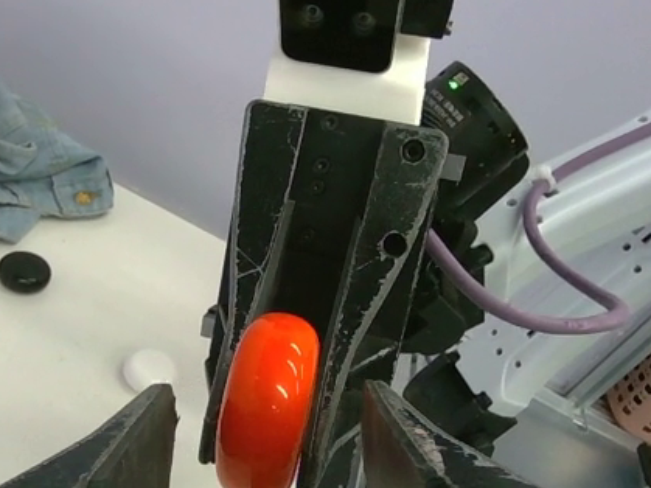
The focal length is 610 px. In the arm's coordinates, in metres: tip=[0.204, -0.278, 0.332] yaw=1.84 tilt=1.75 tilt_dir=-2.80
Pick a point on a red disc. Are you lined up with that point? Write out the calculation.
Red disc: at (274, 367)
Going straight down, the gripper lands at: (265, 394)
Error right in the image ≈ -0.002 m
Error up in the image ≈ 0.001 m
Image right, in the arm's axes = (cos(yaw), sin(yaw)) = (cos(1.84), sin(1.84)) = (-0.266, 0.964)
Image up, in the arm's axes = (-sin(yaw), cos(yaw)) = (-0.964, -0.266)
Move = error right × image right + error up × image up = -0.002 × (-0.266, 0.964) + 0.001 × (-0.964, -0.266) = (0.000, -0.002) m
Goal = tip + move = (0.204, -0.278) + (0.000, -0.002) = (0.204, -0.280) m
Distance to move = √(0.000² + (-0.002)²) = 0.002 m
Lined up (within 0.02 m)? 0.002 < 0.02, so yes
